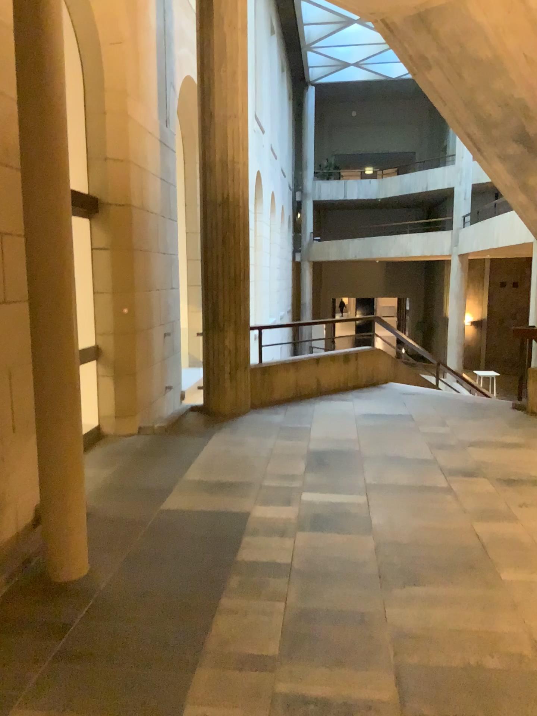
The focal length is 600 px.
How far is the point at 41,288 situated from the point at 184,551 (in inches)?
62.7

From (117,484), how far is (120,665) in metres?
2.08

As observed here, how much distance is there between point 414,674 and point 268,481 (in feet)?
7.22

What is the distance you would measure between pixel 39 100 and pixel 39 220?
546mm

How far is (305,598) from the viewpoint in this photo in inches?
111

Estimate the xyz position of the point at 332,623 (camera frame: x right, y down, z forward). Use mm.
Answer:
(286, 1193, 2605)

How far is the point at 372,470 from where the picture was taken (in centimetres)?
466

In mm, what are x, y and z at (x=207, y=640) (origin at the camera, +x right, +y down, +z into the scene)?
(-252, 1210, 2488)

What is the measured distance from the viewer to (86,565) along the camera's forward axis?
3084 mm

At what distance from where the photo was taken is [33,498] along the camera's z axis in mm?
3611

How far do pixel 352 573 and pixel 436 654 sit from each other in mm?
689

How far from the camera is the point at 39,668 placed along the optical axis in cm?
229

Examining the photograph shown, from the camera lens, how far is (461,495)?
412cm

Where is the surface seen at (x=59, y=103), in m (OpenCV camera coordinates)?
(-0.96, -1.13, 2.74)

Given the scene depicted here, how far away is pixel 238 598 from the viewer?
280 centimetres

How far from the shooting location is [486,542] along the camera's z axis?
11.1 ft

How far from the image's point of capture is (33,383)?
2996 millimetres
